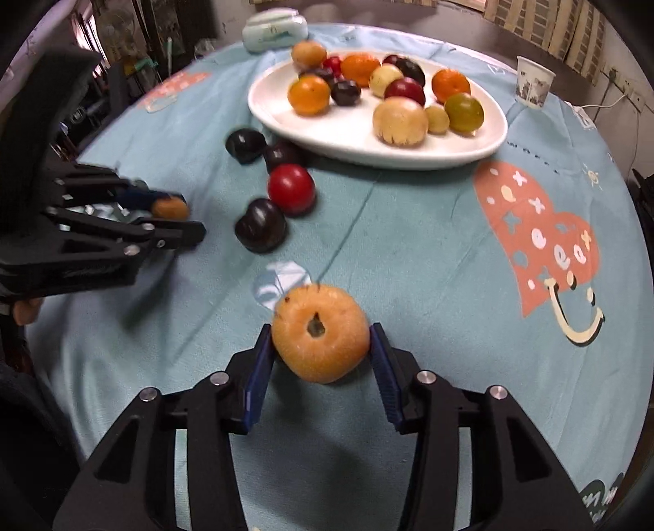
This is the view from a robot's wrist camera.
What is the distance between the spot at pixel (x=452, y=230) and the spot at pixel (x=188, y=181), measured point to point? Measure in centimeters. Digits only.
21.3
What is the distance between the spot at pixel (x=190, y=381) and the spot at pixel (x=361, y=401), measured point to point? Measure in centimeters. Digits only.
9.5
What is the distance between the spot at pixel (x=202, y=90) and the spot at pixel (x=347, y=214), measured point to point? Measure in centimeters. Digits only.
33.6
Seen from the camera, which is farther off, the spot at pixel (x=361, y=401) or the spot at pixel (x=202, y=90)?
spot at pixel (x=202, y=90)
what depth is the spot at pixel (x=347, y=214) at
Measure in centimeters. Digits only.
15.8
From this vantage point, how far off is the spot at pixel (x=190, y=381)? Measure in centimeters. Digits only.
11.7
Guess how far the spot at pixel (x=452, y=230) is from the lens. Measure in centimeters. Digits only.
14.8
